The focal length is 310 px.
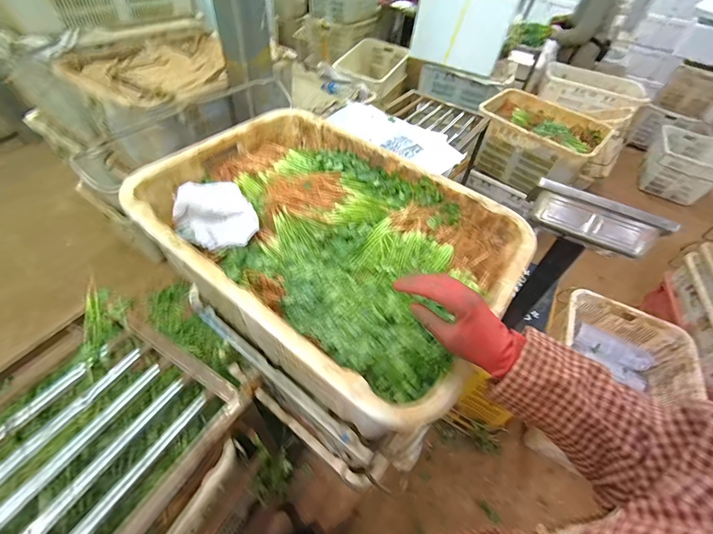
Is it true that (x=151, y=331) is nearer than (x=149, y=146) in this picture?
Yes

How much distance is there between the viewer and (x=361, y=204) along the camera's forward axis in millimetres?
652

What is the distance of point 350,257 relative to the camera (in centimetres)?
58.4

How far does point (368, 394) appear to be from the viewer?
1.233 ft

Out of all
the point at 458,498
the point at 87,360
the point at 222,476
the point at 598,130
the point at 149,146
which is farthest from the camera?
the point at 598,130

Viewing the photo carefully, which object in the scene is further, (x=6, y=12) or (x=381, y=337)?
(x=6, y=12)

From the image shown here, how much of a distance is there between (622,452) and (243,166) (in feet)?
2.55

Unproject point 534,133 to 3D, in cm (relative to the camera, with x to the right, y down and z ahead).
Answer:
(104.0, -78.2, 181.5)

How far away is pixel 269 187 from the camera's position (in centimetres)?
66.7

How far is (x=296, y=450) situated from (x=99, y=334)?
90.3cm

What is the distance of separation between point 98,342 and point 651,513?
0.87m

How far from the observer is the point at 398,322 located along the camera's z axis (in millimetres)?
473

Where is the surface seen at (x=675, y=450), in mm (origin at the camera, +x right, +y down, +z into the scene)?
(291, 167, 283)

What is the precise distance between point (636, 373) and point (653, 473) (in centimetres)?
158.4

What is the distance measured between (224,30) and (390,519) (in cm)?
172.2

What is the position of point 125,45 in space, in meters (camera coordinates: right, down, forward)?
(-0.913, -0.873, 1.226)

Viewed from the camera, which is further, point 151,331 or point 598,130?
point 598,130

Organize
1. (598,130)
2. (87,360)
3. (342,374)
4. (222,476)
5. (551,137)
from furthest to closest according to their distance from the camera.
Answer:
1. (598,130)
2. (551,137)
3. (222,476)
4. (87,360)
5. (342,374)

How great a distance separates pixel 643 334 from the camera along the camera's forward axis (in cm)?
144.7

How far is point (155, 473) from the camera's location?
2.839 feet

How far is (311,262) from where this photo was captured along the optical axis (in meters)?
0.61

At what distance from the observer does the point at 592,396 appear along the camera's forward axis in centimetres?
32.6

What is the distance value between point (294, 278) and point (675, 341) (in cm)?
175.9
